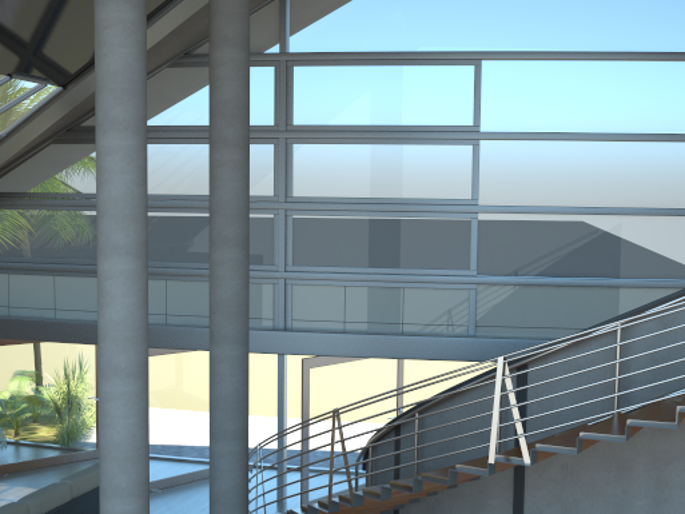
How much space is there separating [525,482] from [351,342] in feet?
16.6

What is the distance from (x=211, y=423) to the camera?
11350 millimetres

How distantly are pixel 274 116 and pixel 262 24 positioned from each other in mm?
1160

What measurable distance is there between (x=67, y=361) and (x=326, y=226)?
16.3ft

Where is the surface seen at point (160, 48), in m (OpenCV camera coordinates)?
(-2.24, -2.56, 14.96)

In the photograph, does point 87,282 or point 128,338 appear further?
point 87,282

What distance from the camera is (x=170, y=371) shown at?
16.1 m

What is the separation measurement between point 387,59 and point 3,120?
4.72m

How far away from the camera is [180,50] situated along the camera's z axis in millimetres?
15378

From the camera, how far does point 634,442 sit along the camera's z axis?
943 centimetres

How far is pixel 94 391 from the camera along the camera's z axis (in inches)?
706

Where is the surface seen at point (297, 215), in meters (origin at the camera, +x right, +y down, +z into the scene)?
(-0.57, -0.52, 15.18)

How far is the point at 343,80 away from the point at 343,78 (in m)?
0.03

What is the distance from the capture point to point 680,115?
14.3 metres

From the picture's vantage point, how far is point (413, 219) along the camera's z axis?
14.9 metres

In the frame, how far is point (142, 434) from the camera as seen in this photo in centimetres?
909

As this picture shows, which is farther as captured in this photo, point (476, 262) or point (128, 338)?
point (476, 262)

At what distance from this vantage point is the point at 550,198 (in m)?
14.5

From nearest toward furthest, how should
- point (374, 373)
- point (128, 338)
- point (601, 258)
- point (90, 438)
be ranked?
point (128, 338), point (601, 258), point (374, 373), point (90, 438)

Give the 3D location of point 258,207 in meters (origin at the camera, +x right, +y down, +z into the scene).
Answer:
(-1.07, -0.62, 15.26)

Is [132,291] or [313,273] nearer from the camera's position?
[132,291]

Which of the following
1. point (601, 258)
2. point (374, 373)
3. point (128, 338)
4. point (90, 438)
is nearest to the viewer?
point (128, 338)

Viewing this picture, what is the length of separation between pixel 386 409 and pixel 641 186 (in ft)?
15.2
